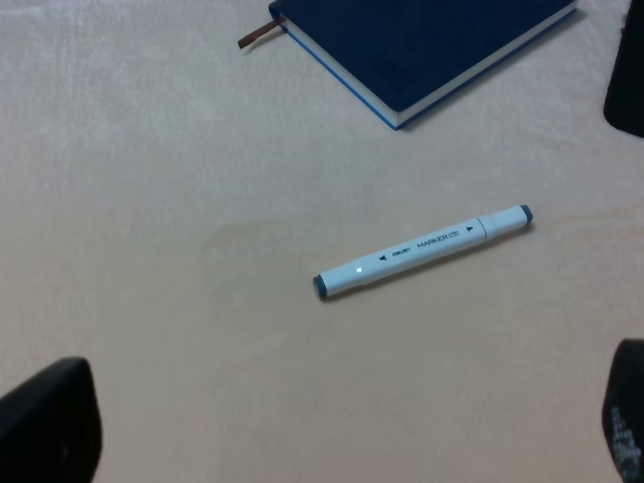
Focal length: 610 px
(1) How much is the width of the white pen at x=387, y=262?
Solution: About 1.6 cm, judging by the image.
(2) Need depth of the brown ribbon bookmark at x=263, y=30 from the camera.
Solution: Estimated at 47.6 cm.
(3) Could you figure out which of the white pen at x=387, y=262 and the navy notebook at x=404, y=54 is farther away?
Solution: The navy notebook is the farther one.
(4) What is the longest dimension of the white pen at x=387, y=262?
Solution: 15.0 cm end to end.
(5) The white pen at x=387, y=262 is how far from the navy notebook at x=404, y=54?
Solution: Estimated: 17.8 cm.
